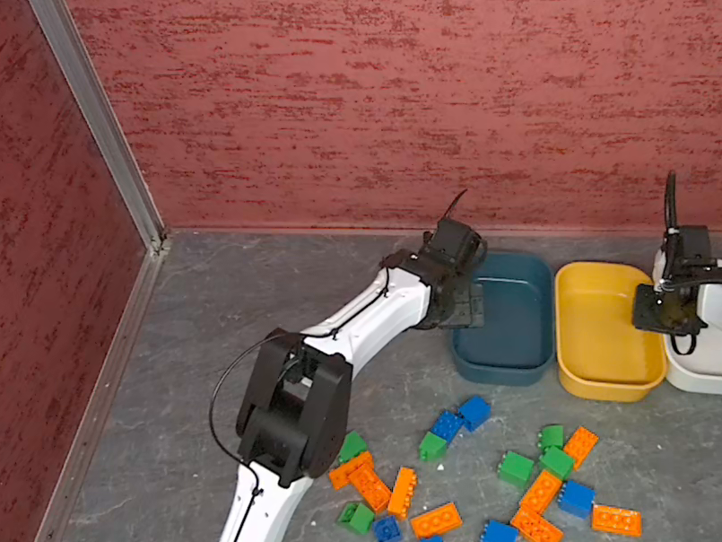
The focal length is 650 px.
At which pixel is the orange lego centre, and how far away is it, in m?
(428, 526), 0.883 m
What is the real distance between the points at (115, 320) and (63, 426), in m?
0.233
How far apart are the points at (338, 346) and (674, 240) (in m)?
0.508
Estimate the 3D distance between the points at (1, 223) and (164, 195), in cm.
39.1
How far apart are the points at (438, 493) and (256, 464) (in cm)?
35.8
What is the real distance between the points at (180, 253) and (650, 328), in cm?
84.6
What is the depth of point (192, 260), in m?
1.204
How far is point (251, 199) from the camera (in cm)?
122.0
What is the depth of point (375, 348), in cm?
70.2
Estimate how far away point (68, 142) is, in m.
1.000
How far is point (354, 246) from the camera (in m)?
1.219
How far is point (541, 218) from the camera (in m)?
1.251
